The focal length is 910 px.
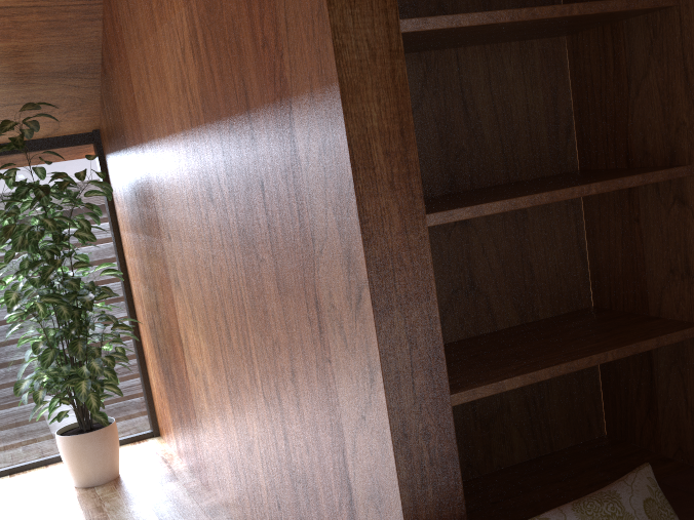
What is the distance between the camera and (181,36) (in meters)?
2.72

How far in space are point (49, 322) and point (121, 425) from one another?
2.07ft

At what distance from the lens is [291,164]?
2.07 metres

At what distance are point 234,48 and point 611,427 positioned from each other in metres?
1.45

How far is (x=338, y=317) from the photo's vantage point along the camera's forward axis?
197 centimetres

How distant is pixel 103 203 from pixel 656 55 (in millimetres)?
3073

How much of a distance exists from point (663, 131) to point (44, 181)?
10.3ft

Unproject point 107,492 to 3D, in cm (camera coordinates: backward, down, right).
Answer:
(-392, 101, -104)

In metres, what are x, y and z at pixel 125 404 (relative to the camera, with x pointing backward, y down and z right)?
(-4.62, 0.74, -1.12)

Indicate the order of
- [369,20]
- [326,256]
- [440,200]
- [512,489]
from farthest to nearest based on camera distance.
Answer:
[512,489], [440,200], [326,256], [369,20]

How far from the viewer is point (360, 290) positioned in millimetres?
1829

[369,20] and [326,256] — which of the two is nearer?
[369,20]

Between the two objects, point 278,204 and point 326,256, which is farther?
point 278,204

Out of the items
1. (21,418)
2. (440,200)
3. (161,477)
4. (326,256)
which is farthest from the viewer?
(21,418)

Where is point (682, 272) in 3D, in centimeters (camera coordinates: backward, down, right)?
(-217, 3, 81)

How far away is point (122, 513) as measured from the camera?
12.0 feet

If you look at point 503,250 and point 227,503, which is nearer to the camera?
point 503,250

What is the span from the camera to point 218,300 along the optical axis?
295cm

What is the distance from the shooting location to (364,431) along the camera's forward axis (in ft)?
6.42

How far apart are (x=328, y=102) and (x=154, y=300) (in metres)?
2.40

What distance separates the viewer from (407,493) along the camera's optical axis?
184cm

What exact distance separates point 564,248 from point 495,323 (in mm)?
289

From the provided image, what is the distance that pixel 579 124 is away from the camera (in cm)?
243
